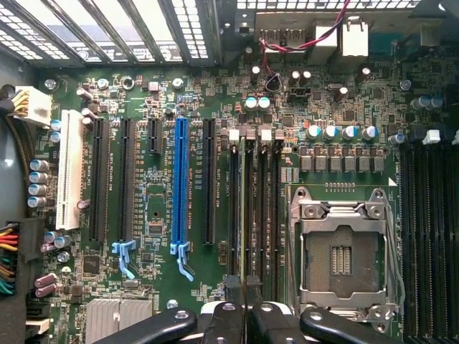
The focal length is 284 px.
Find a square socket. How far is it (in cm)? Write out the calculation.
Location: (340, 254)
Endpoints: (340, 201), (345, 309)
Apparent span = sqrt((345 - 340)^2 + (309 - 201)^2) = 108 px
Real span: about 7.5 cm
Distance from the camera = focal length * real span / apparent span = 284 * 7.5 / 108 = 19.7 cm
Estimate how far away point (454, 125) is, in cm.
20.8
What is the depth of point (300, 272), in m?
0.201
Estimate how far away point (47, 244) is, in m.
0.202
